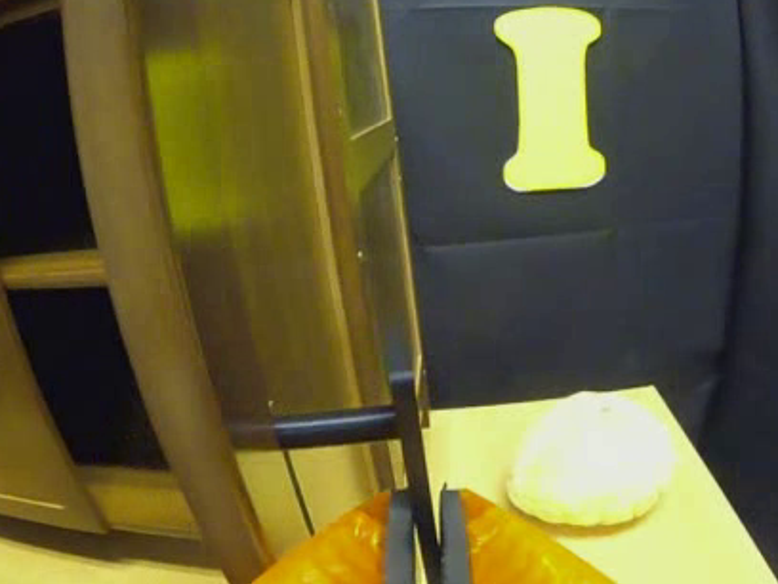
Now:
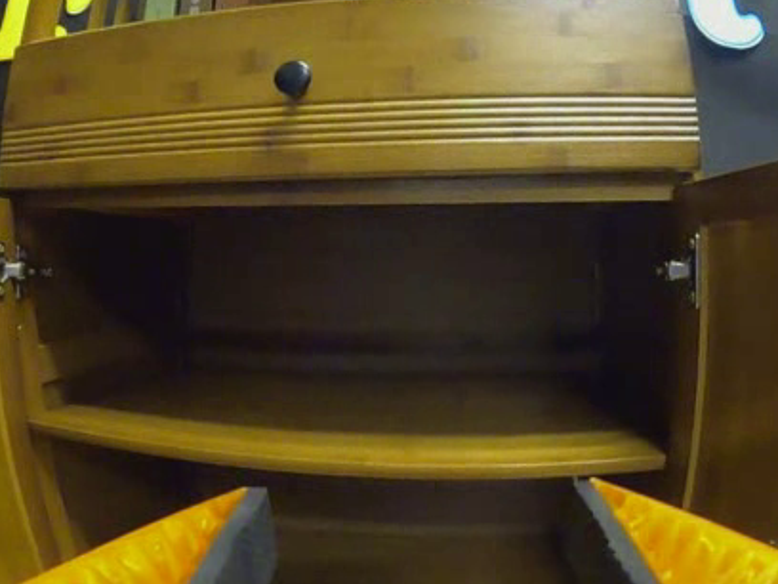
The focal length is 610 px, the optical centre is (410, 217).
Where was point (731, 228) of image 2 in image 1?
out of view
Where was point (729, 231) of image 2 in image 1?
out of view
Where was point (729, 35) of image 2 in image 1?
out of view
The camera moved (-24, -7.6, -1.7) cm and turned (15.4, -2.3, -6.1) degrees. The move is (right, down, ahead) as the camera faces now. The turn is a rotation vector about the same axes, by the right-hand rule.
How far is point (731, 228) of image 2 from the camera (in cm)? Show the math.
Same point in image 1: out of view, so can't triangulate
Depth by eye: about 33.5 cm
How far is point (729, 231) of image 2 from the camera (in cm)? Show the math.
Same point in image 1: out of view, so can't triangulate
Depth by eye: about 33.8 cm
